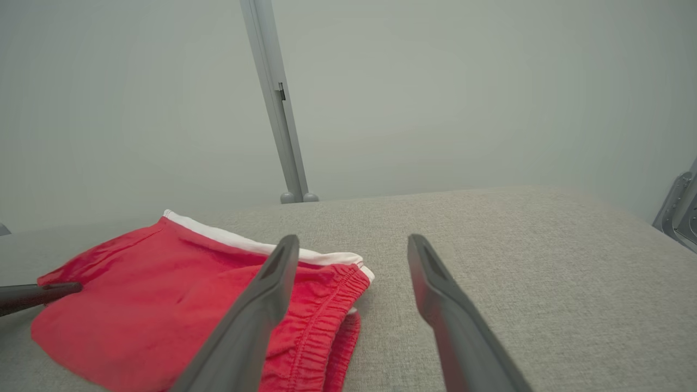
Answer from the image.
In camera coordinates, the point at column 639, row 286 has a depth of 20.5cm.
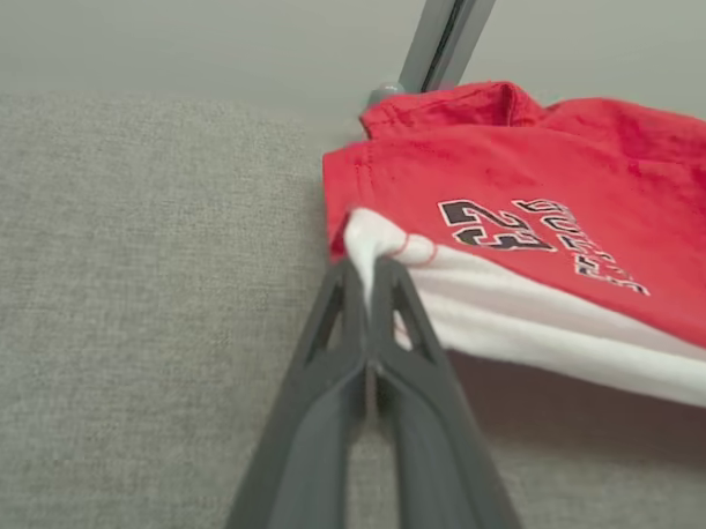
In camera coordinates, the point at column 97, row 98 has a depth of 25.1cm.
